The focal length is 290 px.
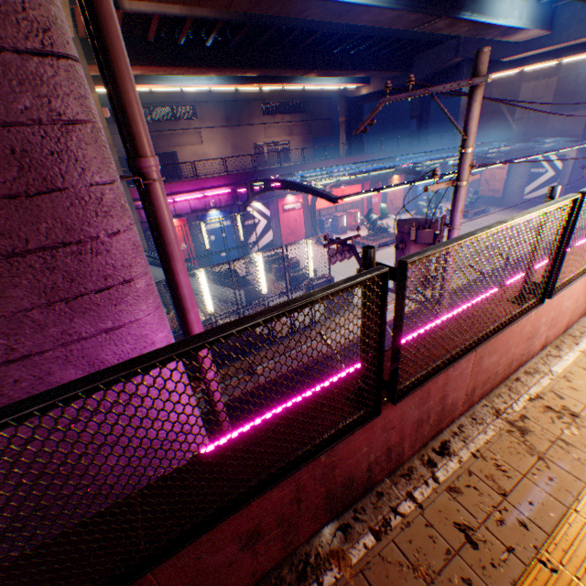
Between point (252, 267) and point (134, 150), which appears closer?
point (134, 150)

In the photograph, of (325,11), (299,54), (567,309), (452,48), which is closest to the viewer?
(567,309)

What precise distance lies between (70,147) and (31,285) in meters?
1.05

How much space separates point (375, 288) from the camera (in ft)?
5.65

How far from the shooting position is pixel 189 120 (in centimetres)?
3869

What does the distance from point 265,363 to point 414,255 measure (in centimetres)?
1254

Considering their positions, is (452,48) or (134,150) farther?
(452,48)

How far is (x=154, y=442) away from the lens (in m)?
3.25

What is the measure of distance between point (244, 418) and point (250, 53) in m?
23.7

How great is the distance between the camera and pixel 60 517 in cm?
298

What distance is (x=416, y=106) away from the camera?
43.5 meters

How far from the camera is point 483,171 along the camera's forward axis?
3400 cm

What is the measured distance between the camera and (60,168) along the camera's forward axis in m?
2.07

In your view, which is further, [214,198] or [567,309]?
[214,198]

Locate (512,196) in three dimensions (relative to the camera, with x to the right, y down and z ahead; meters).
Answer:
(24.79, -10.92, 33.12)

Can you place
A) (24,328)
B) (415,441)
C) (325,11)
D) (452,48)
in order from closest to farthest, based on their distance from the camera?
(24,328) → (415,441) → (325,11) → (452,48)

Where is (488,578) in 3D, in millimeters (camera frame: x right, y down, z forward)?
(1424, 2078, 2135)

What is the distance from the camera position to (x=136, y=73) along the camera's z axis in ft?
62.2

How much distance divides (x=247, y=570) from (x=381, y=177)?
3050cm

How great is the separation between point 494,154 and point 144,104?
41599 millimetres

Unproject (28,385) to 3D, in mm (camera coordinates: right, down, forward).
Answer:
(-2185, 769, 2424)

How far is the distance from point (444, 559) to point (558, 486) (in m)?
1.31

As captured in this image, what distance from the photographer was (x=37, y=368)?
2412 millimetres
